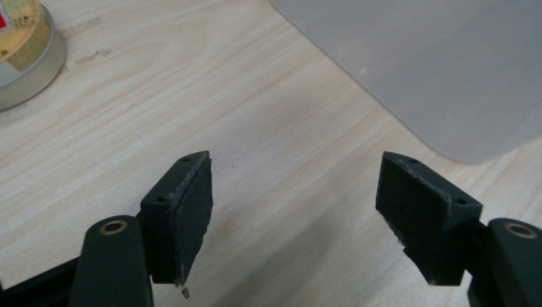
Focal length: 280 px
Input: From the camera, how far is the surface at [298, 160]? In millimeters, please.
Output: 137 millimeters
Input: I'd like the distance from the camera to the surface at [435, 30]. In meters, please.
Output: 0.185 meters
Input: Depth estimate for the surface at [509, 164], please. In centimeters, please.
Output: 14.6 centimeters
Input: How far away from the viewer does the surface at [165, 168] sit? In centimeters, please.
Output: 12.9 centimeters
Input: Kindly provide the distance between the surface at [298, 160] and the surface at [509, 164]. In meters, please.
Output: 0.113 meters
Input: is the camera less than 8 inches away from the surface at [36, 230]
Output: yes
